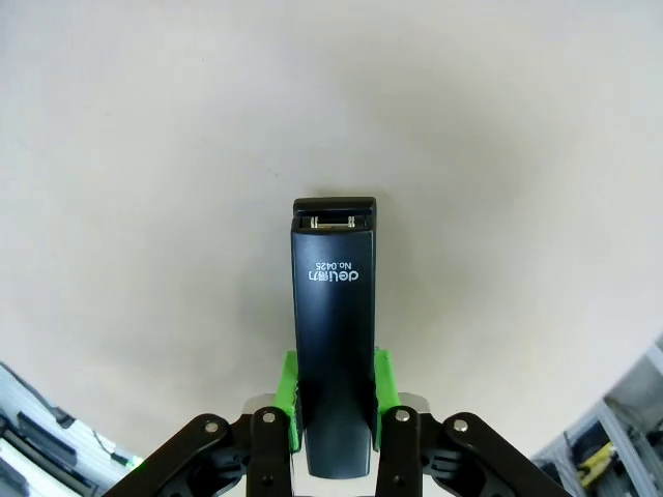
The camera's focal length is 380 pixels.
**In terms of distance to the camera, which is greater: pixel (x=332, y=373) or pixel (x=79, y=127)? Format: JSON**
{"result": "pixel (x=79, y=127)"}

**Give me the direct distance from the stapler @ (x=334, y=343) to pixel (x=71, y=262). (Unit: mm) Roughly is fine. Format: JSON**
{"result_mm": 181}

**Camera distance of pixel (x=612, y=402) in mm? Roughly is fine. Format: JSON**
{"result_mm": 1405}

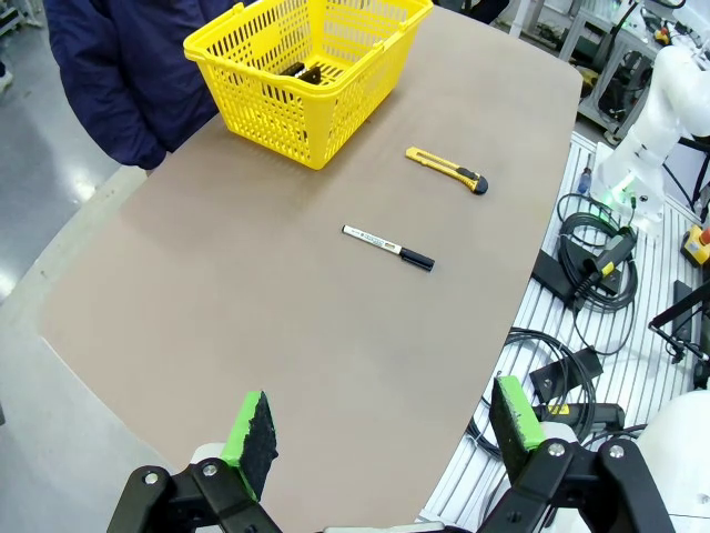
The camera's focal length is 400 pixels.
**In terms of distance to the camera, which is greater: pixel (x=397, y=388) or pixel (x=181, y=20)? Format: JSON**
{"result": "pixel (x=181, y=20)"}

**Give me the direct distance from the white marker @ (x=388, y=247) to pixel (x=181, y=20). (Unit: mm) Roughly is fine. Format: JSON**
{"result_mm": 558}

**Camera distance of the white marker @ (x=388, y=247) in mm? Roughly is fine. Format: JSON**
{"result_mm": 554}

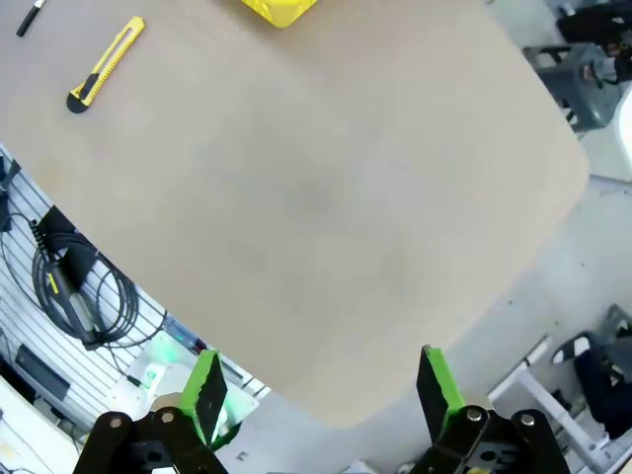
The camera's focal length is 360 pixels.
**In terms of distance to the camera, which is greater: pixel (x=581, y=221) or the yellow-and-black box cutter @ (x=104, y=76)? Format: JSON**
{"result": "pixel (x=581, y=221)"}

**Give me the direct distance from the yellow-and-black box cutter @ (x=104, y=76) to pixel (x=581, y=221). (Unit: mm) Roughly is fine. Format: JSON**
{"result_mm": 2043}

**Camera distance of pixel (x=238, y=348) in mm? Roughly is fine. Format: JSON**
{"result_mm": 467}

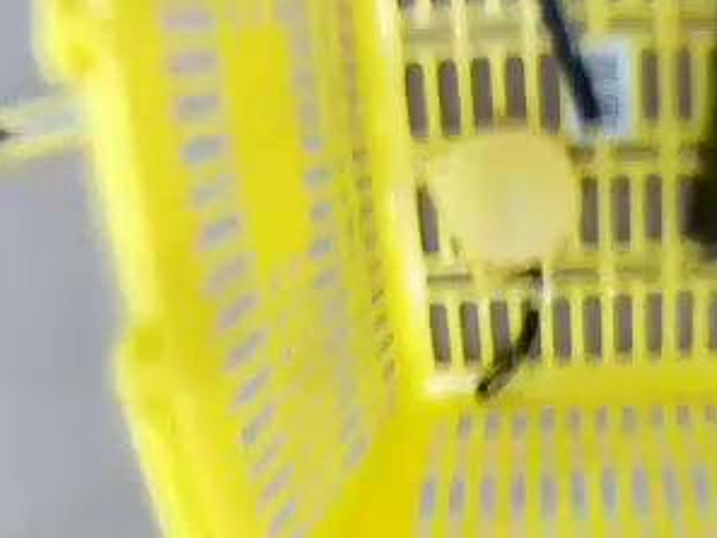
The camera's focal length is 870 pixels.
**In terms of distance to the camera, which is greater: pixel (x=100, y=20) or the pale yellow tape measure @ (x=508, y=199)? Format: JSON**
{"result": "pale yellow tape measure @ (x=508, y=199)"}

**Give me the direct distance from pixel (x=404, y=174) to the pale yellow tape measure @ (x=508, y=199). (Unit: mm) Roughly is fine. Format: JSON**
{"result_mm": 51}

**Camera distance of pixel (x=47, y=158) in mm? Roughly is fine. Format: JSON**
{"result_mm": 413}

